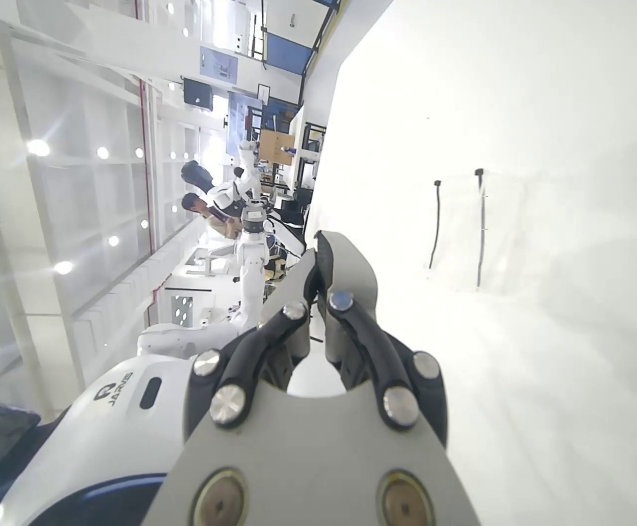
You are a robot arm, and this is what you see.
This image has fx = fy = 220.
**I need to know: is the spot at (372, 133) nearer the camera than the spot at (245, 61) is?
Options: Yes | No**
Yes

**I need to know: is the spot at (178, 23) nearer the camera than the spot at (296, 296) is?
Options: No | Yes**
No

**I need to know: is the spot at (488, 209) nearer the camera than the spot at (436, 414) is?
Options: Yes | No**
No

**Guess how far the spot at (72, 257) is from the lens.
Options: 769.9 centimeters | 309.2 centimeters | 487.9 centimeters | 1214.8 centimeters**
309.2 centimeters

